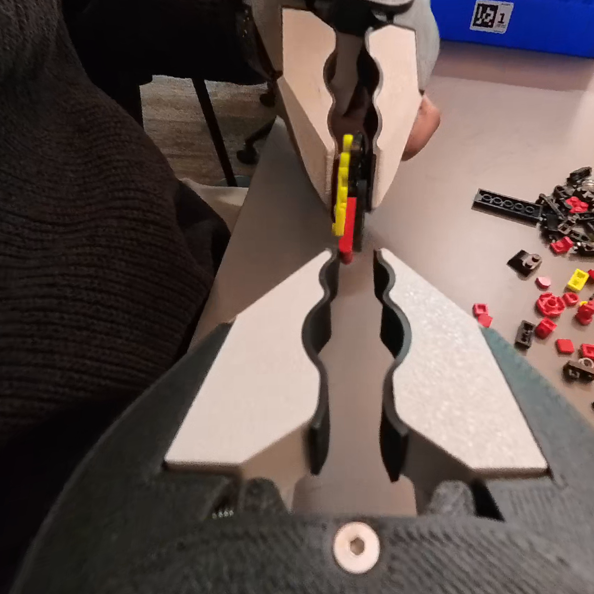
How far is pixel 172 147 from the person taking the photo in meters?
1.556

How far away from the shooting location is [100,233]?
0.199 meters

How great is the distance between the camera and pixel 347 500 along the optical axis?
17.5cm

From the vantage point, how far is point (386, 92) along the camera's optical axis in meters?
0.167

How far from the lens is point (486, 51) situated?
0.398 m

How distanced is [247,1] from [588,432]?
328 millimetres

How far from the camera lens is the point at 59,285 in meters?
0.182

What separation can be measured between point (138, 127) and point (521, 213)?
26.6 centimetres

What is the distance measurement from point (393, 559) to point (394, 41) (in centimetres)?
20.8

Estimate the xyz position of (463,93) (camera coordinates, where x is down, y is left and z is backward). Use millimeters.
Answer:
(-207, -171, -354)

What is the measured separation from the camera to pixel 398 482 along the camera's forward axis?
0.574 ft

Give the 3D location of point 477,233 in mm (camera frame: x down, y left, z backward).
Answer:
(-46, -131, -253)

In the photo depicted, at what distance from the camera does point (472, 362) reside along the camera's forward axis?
79 mm

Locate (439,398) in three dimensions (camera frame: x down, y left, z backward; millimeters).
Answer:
(20, -29, -72)

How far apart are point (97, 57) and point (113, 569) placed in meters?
0.385

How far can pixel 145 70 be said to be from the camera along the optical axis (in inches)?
13.80
